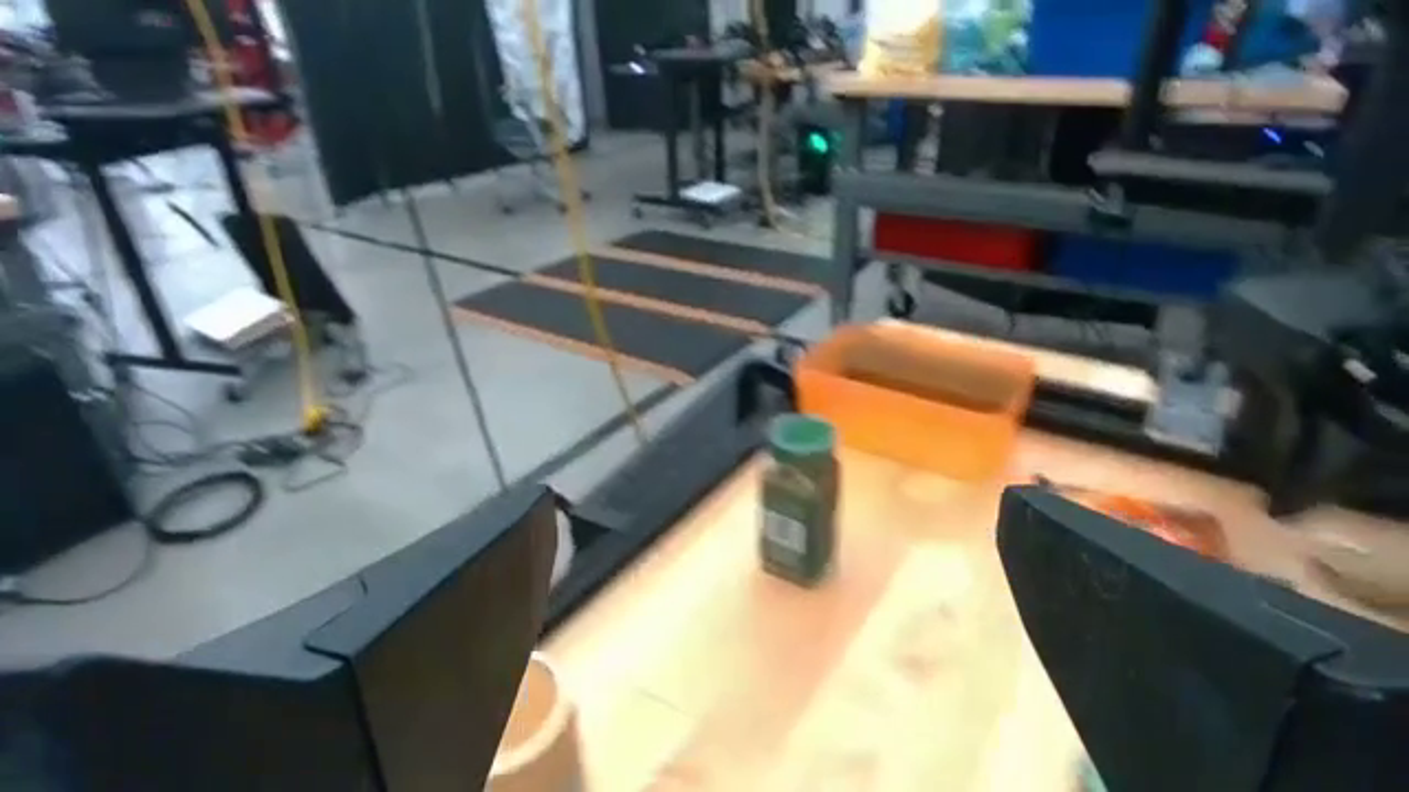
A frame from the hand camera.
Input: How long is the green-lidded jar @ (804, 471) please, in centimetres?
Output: 11.2 cm
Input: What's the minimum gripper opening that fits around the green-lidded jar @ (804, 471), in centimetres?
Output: 4.8 cm
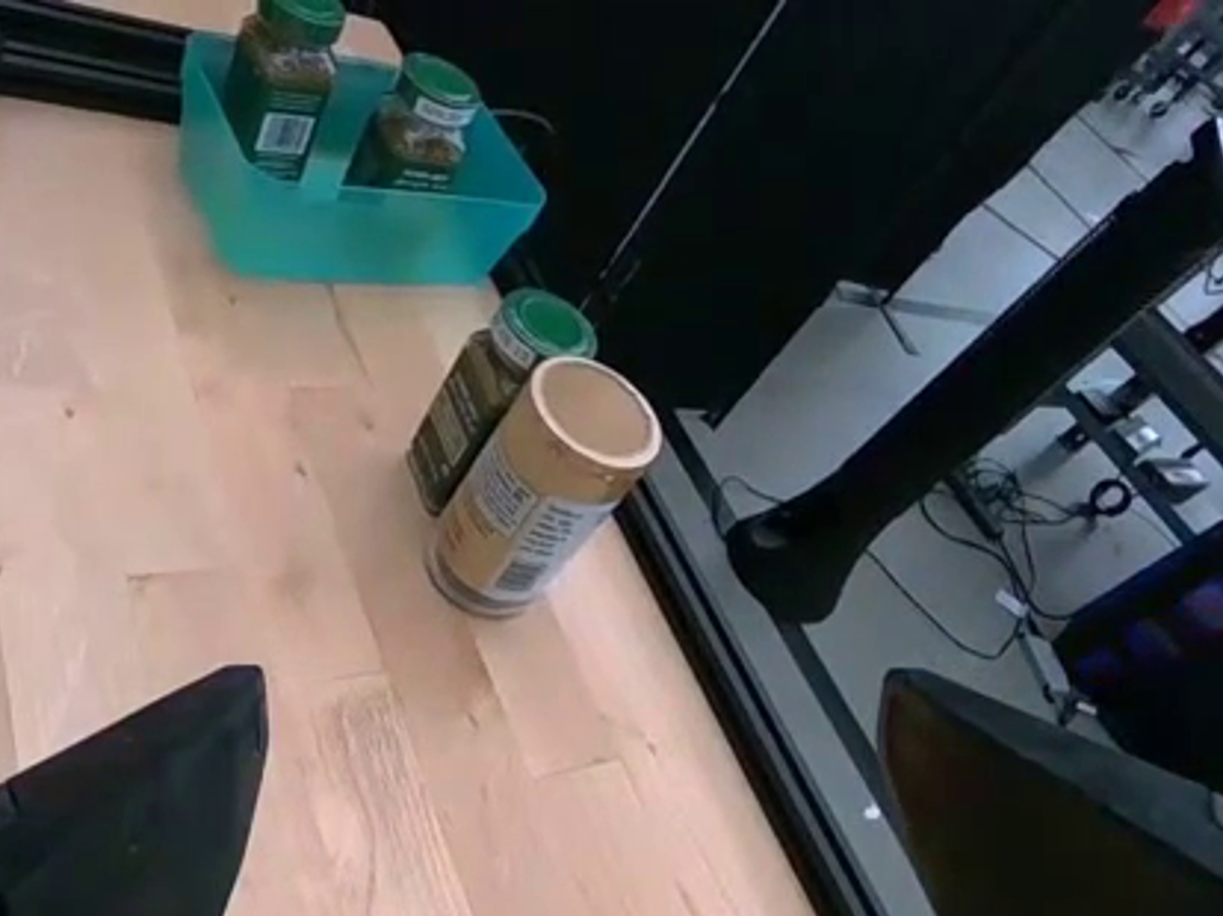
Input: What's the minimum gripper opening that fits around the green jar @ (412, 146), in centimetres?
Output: 4.9 cm
